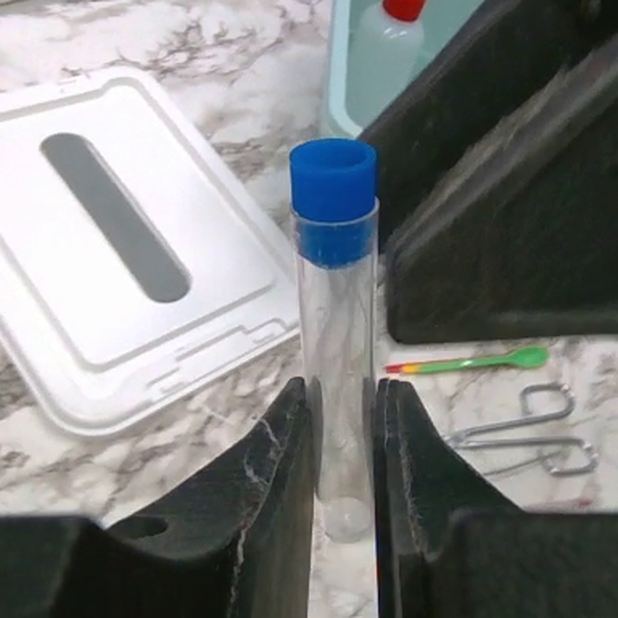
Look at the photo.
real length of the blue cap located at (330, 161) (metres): 0.019
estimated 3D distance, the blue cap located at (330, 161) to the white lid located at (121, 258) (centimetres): 42.2
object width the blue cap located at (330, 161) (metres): 0.012
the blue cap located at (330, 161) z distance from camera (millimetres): 102
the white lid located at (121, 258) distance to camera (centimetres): 48.5
